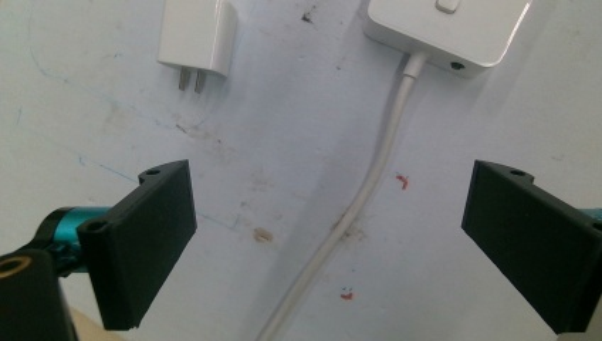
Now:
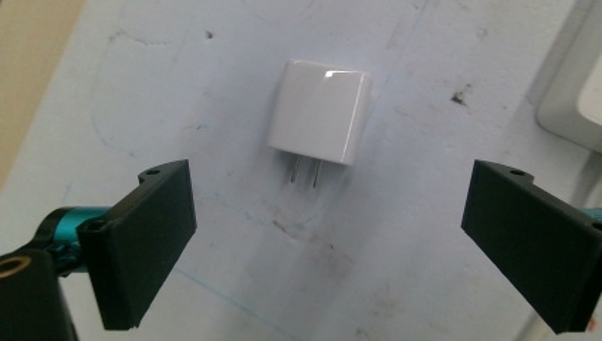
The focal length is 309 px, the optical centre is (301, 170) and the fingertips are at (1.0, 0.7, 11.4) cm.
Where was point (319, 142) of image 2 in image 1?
[194, 54]
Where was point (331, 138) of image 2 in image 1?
[202, 51]
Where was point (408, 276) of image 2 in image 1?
[275, 159]
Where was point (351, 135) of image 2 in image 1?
[216, 47]
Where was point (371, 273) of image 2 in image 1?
[249, 159]
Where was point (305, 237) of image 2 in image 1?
[200, 136]
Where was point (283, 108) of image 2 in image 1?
[166, 30]
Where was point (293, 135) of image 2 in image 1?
[175, 50]
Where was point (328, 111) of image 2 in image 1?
[198, 30]
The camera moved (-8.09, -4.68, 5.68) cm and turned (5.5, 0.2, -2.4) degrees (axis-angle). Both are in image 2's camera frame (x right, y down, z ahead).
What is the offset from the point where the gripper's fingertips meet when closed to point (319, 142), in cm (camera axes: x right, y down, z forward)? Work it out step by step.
In image 1: (194, 54)
Lens distortion: small
Without the rotation = (194, 54) rotated by (-5.5, -0.2, 2.4) degrees = (200, 82)
Parallax in x = 200 − 319 = -119 px
Pixels from centre = 200 − 301 = -101 px
Depth = (focal length × move right − pixels from centre × move ahead) ÷ parallax = (309 × (-8.09) − (-101) × 5.68) ÷ (-119) = (-2499.81 − (-573.68)) ÷ (-119) = -1926.13 ÷ (-119) = 16.2 cm
Right of the camera = (x − centre x) × depth ÷ focal length = (319 − 301) × 16.2 ÷ 309 = 0.9 cm
Down from the camera = (y − centre y) × depth ÷ focal length = (142 − 170) × 16.2 ÷ 309 = -1.5 cm
From the fingertips = (right, down, depth) − fingertips = (0.9, -1.5, 16.2) − (1.0, 0.7, 11.4) = (-0.1, -2.2, 4.8) cm
If I closed now, would that point be between the fingertips? no
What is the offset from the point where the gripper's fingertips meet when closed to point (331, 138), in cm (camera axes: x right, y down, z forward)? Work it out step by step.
In image 1: (202, 51)
Lens distortion: small
Without the rotation = (202, 51) rotated by (-5.5, -0.2, 2.4) degrees = (208, 80)
Parallax in x = 208 − 331 = -123 px
Pixels from centre = 208 − 301 = -93 px
Depth = (focal length × move right − pixels from centre × move ahead) ÷ parallax = (309 × (-8.09) − (-93) × 5.68) ÷ (-123) = (-2499.81 − (-528.24)) ÷ (-123) = -1971.57 ÷ (-123) = 16.0 cm
Right of the camera = (x − centre x) × depth ÷ focal length = (331 − 301) × 16.0 ÷ 309 = 1.6 cm
Down from the camera = (y − centre y) × depth ÷ focal length = (138 − 170) × 16.0 ÷ 309 = -1.7 cm
From the fingertips = (right, down, depth) − fingertips = (1.6, -1.7, 16.0) − (1.0, 0.7, 11.4) = (0.6, -2.4, 4.6) cm
If I closed now, would that point be between the fingertips? no
